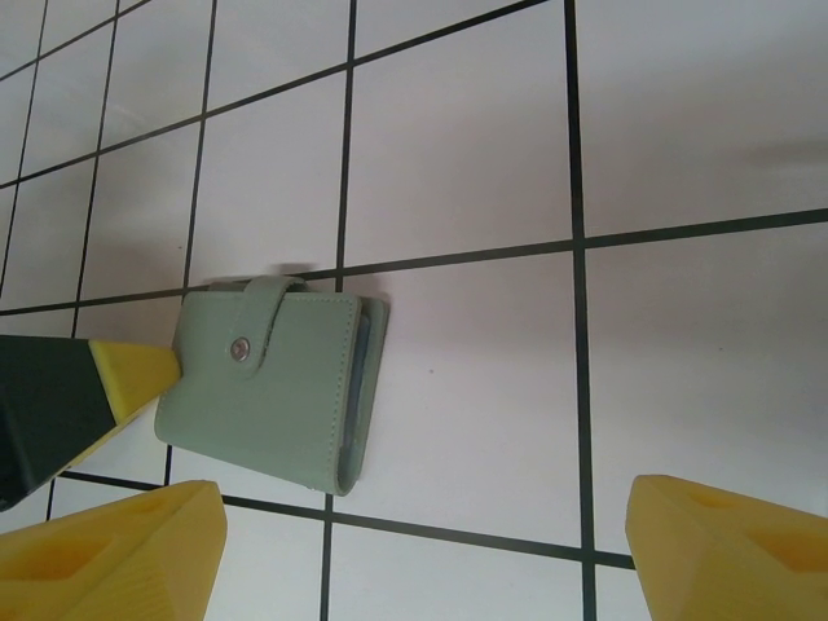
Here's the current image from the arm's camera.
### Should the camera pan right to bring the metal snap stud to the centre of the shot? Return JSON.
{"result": "no"}

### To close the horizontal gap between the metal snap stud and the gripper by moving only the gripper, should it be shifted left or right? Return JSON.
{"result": "left"}

